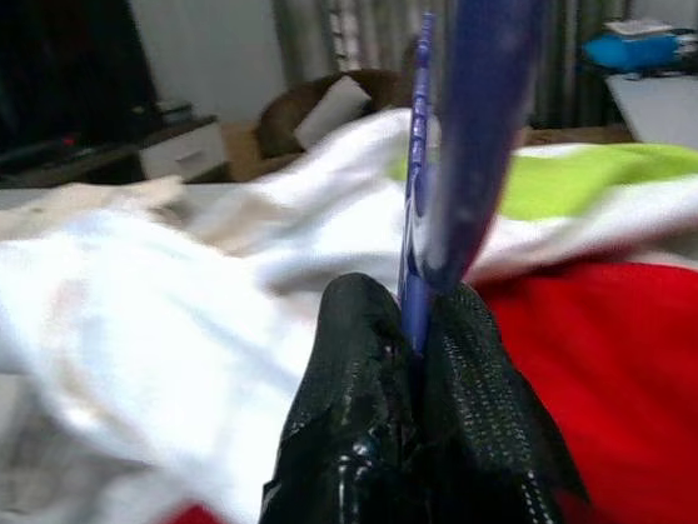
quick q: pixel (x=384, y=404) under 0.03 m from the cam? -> No.
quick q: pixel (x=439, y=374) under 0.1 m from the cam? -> Yes.
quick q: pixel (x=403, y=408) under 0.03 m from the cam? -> No.
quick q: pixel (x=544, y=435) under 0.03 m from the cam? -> No.
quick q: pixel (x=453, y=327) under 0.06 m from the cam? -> No.
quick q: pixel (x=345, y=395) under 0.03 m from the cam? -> No.
